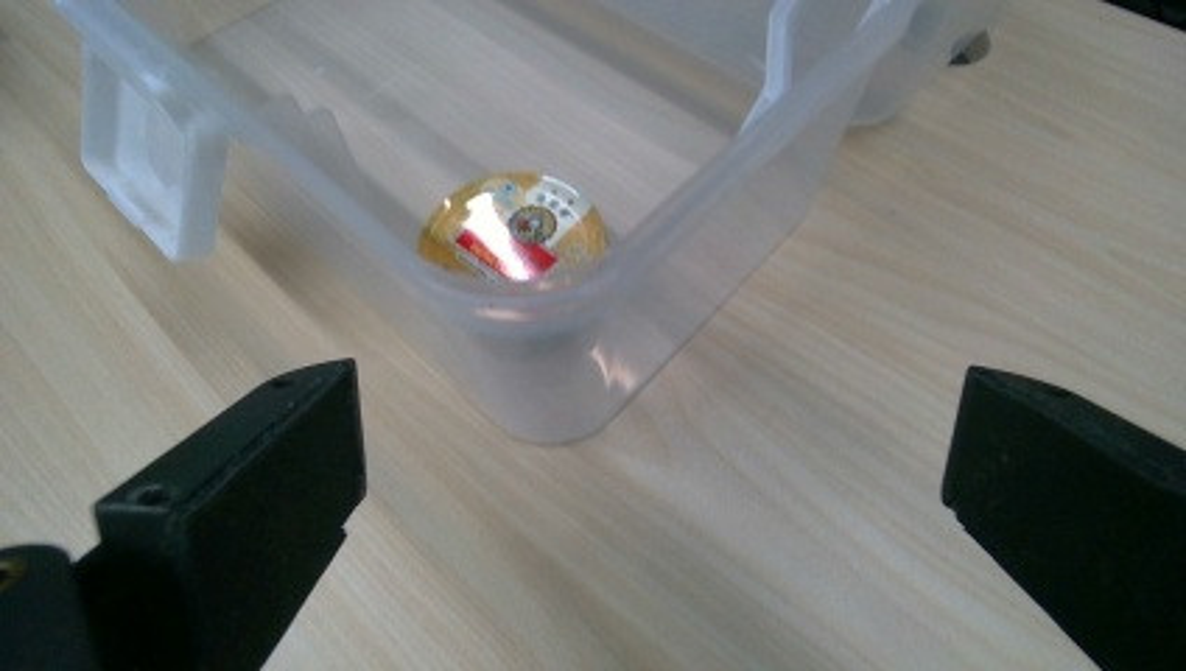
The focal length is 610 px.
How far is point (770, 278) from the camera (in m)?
0.246
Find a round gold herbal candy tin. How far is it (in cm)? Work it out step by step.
Position in the image: (516, 227)
Edges: (426, 227), (605, 227)
Apparent size = 605 - 426 = 179 px
Real size ~ 6.7 cm
Distance = focal length * real size / apparent size = 610 * 6.7 / 179 = 22.8 cm
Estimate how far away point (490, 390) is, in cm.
19.9
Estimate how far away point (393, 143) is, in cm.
28.4
